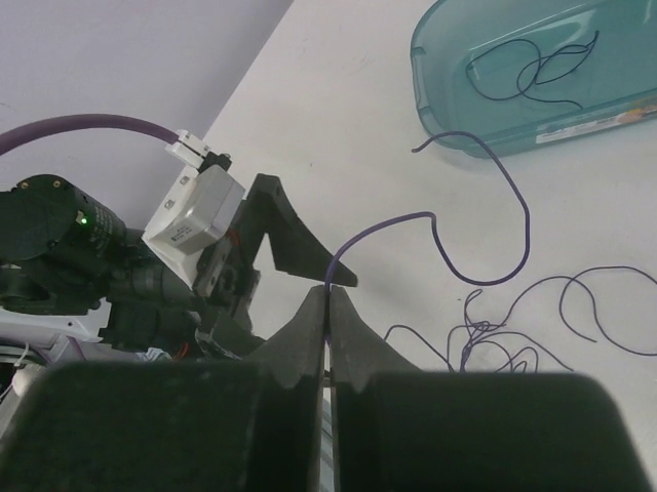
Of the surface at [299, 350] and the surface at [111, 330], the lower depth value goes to the surface at [299, 350].
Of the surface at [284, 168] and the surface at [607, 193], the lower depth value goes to the surface at [607, 193].
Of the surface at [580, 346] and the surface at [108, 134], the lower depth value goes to the surface at [580, 346].
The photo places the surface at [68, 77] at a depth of 666 millimetres.
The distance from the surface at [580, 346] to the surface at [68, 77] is 840 millimetres.
